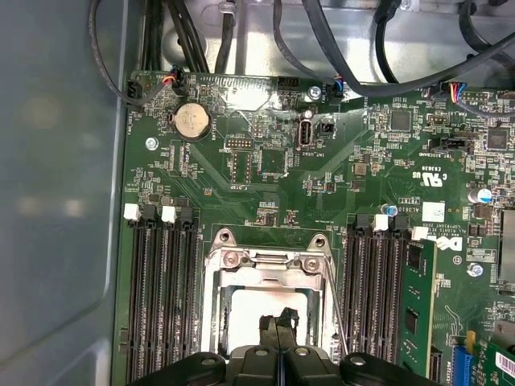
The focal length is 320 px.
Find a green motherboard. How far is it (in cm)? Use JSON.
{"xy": [283, 174], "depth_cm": 19.0}
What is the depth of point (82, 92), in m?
0.149
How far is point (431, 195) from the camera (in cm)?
18.9
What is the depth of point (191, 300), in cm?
18.8
